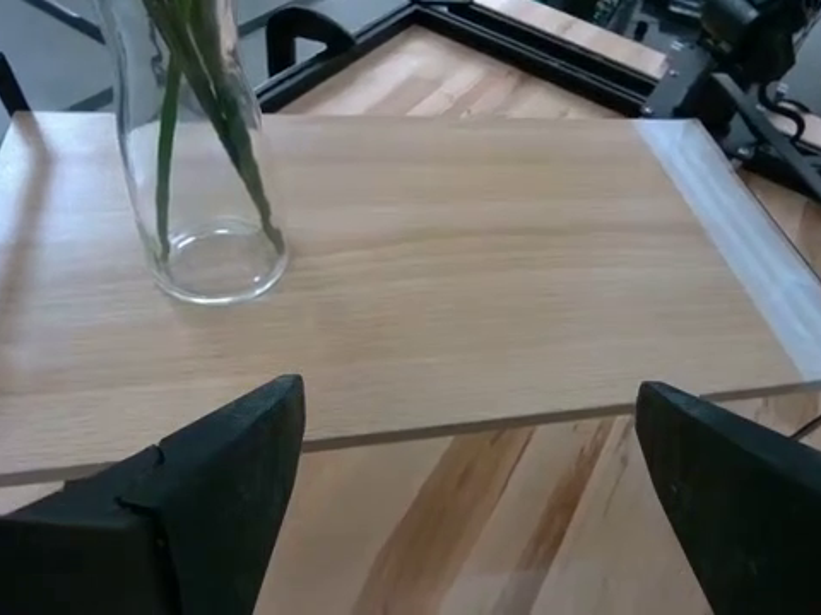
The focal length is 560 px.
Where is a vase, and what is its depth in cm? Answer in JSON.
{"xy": [199, 176], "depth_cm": 20.0}
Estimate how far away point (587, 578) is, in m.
0.329
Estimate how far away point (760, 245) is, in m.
0.304
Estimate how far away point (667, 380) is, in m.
0.240
